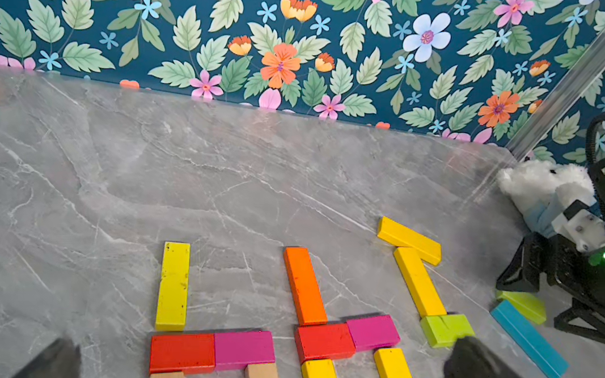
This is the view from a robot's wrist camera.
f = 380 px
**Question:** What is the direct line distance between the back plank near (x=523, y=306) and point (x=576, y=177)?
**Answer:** approx. 0.223 m

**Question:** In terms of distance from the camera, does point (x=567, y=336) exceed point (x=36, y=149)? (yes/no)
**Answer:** yes

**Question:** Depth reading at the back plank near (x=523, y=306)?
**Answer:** approx. 0.569 m

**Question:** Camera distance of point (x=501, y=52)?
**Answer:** approx. 0.711 m

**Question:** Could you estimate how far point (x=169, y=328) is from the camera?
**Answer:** approx. 0.386 m

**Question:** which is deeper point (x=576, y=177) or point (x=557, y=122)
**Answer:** point (x=557, y=122)

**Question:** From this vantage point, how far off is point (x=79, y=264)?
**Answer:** approx. 0.398 m

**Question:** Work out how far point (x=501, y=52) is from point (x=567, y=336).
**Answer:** approx. 0.445 m

